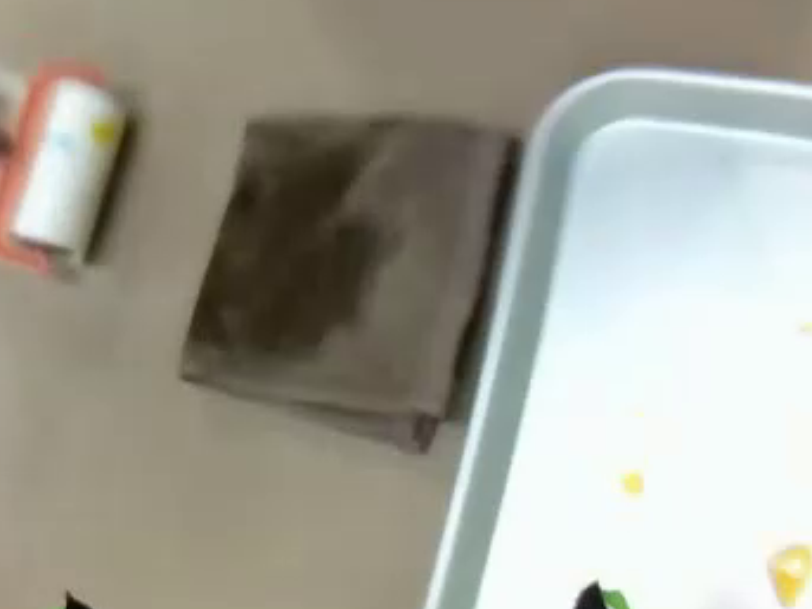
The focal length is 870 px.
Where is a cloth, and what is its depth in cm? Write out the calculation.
Location: (346, 268)
Endpoints: (306, 408), (390, 119)
Span in pixels = √((390 - 306)² + (408 - 119)²) = 301 px
Real span ≈ 16.1 cm
Distance from the camera = focal length × real span / span in pixels = 870 × 16.1 / 301 = 46.5 cm
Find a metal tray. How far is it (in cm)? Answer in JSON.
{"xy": [780, 311], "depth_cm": 35.0}
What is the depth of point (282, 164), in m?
0.481
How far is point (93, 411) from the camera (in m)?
0.528
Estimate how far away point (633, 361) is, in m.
0.378
